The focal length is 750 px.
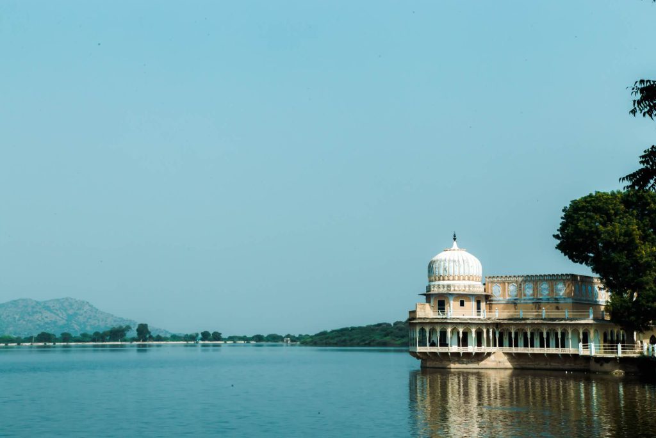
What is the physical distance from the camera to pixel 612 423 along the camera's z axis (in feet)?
126

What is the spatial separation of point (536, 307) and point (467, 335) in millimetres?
7735

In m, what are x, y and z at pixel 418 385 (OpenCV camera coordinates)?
(7.58, 13.91, 62.50)

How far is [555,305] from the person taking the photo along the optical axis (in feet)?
253

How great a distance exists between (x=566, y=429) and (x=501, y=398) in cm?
1316

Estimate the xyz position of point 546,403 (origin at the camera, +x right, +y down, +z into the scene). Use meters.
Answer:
(13.80, 11.62, 47.12)

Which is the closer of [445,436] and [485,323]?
[445,436]

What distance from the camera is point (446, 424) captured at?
129 ft

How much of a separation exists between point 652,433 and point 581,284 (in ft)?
149

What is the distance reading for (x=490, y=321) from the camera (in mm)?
77375

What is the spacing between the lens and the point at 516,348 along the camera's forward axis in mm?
77062

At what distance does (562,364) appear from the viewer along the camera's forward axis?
245 feet

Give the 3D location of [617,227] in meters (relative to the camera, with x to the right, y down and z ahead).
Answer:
(26.71, 0.80, 68.81)

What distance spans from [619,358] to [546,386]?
15.6 meters

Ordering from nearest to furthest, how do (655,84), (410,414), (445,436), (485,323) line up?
(655,84), (445,436), (410,414), (485,323)

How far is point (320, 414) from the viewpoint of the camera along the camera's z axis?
149ft

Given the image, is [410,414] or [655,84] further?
[410,414]

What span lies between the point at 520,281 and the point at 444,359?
11.7 m

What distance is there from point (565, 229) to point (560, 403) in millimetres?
33051

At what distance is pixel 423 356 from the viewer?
7825 centimetres

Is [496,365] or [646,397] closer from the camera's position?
[646,397]

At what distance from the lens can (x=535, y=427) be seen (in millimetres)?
37656

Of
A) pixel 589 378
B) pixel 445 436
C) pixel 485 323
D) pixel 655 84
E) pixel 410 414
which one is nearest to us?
pixel 655 84
